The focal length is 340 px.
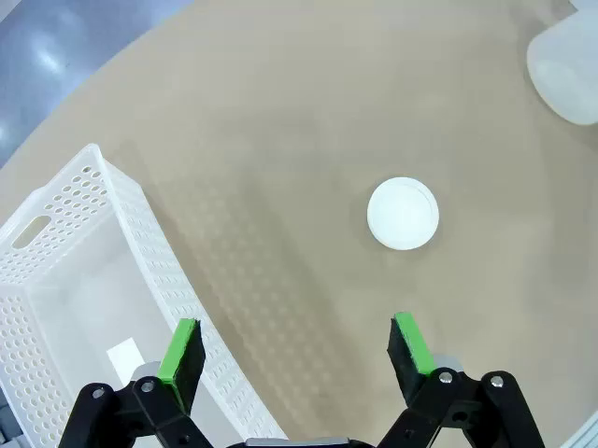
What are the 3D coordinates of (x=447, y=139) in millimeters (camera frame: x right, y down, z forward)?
(123, -75, 254)

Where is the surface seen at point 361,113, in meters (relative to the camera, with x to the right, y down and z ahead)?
(0.052, -0.096, 0.263)

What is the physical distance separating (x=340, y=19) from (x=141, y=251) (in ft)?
0.881

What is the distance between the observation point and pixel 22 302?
10.33 inches

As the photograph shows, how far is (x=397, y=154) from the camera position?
0.841ft

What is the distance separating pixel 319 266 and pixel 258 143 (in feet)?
0.362

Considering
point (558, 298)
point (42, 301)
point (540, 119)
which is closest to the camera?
point (558, 298)

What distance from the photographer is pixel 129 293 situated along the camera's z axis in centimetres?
26.1

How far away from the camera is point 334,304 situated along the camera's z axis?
0.246 metres

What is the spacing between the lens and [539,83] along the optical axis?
0.249m

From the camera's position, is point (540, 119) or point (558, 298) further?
point (540, 119)

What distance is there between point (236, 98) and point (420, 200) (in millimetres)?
175

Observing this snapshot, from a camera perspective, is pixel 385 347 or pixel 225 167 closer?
pixel 385 347

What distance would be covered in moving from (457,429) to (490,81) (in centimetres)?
30.9

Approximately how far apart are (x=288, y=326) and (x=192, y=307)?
0.073m

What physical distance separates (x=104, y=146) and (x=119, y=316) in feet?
0.532

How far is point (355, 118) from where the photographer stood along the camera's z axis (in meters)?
0.263

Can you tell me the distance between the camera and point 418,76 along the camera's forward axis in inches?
10.36

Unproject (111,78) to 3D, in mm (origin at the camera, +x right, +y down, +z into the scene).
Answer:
(-196, -160, 294)

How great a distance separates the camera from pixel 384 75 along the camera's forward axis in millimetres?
266

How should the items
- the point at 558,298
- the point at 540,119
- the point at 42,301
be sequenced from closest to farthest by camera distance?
1. the point at 558,298
2. the point at 540,119
3. the point at 42,301

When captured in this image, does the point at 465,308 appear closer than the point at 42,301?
Yes

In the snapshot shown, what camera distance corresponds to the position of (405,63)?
0.266 meters
